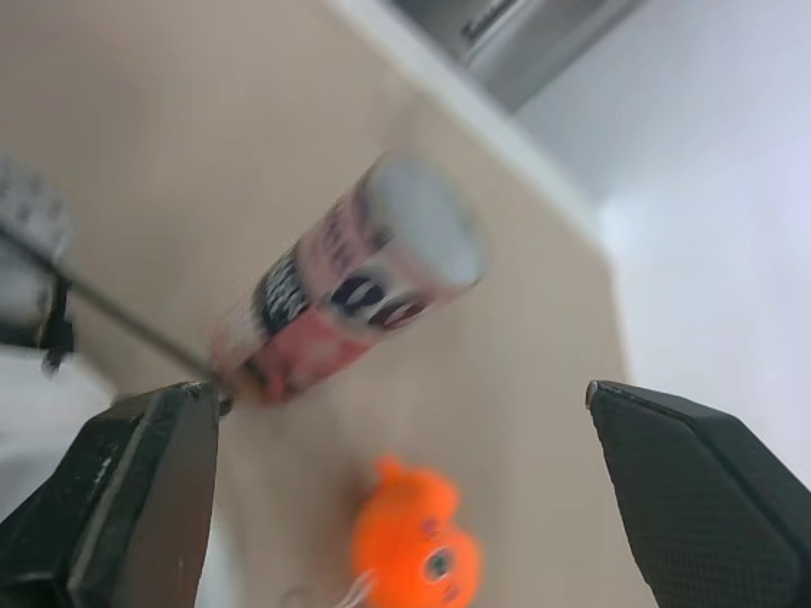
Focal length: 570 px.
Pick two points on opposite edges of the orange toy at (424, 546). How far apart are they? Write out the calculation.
Real size ≈ 7.6 cm
Opposite edges: (355, 529), (480, 561)
Size in the image = √((480 - 355)² + (561 - 529)²) = 129 px
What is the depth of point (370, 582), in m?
0.313
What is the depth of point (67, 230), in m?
0.252
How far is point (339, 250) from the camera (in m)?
0.254
